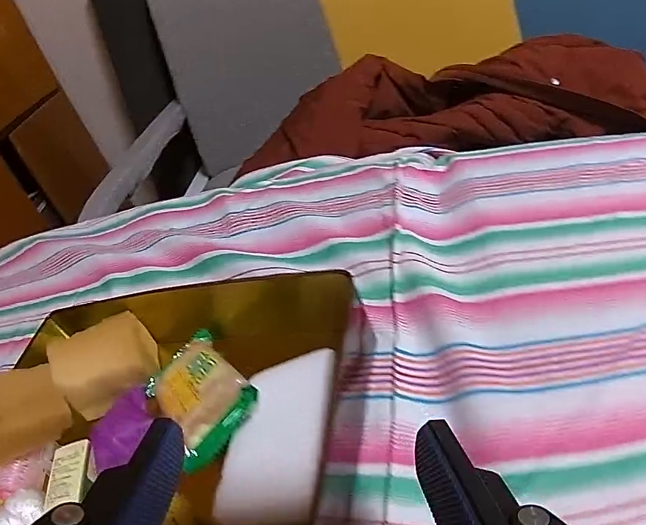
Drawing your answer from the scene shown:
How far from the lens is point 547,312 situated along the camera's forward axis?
247mm

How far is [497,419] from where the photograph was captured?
0.208 m

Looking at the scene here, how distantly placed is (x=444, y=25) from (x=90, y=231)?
2.395 feet

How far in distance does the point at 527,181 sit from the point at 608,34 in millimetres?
697

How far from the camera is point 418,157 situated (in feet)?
1.418

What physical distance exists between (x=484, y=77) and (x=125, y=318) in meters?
0.470

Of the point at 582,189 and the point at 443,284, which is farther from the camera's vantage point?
the point at 582,189

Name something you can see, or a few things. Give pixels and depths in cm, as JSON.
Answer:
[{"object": "brown jacket", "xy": [505, 101], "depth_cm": 47.9}, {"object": "table", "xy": [630, 321], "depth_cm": 22.2}, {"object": "gold tin", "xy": [285, 299], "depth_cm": 27.3}, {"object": "white block", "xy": [281, 446], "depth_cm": 19.7}, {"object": "green-edged cracker packet", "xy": [204, 398], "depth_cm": 22.8}]

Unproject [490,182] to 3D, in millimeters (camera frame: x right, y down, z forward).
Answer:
(140, -69, 360)

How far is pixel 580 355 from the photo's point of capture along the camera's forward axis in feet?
0.713

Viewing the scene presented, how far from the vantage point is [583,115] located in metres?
0.446

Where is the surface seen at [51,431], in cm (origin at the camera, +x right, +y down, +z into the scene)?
(-17.5, 10.6, 24.0)

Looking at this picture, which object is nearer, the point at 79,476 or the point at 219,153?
the point at 79,476

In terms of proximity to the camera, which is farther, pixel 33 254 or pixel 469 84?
pixel 33 254

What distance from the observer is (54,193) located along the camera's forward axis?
1123 mm

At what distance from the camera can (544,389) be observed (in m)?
0.210

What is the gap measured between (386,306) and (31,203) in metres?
1.143

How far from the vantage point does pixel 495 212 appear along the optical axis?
0.329 meters
